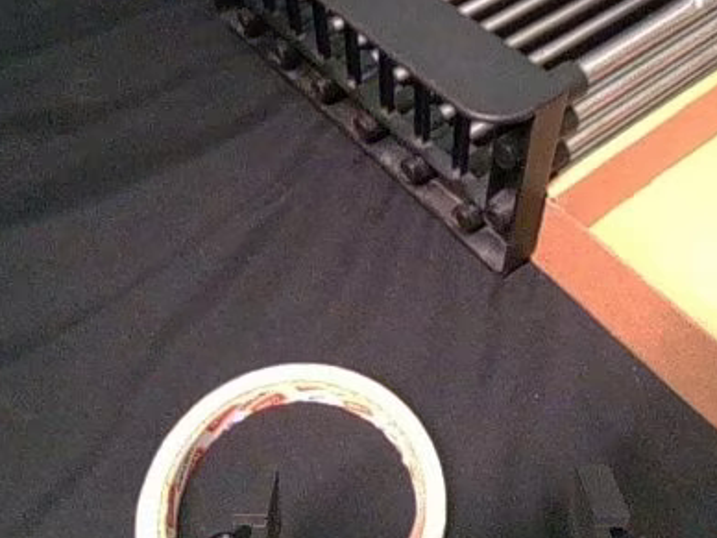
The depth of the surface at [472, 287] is 273 mm.
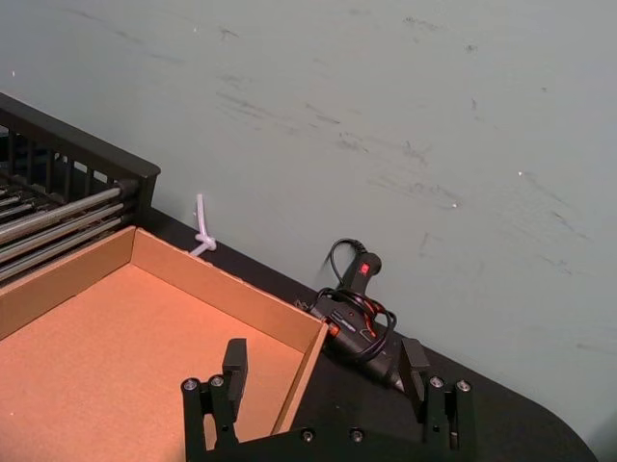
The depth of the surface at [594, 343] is 377 mm.
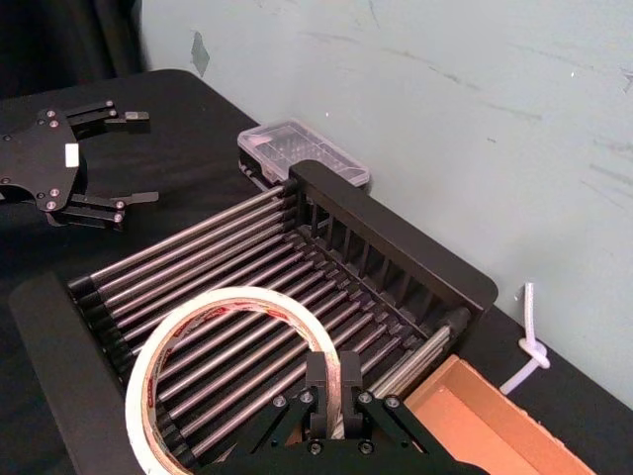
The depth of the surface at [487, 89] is 302 mm.
